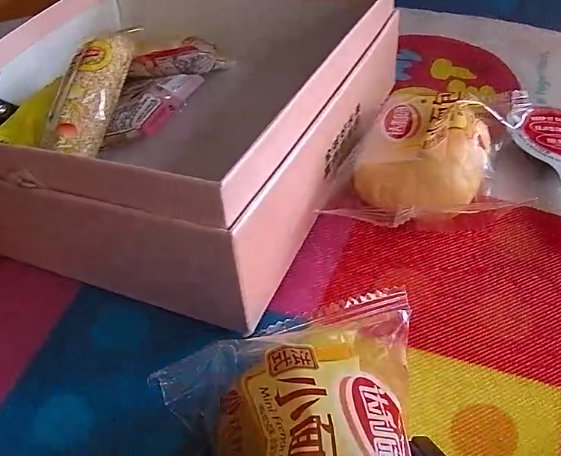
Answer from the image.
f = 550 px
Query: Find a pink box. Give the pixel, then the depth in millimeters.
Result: <122, 183>, 178mm
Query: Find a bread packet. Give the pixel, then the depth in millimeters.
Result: <310, 453>, 109mm
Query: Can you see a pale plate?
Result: no
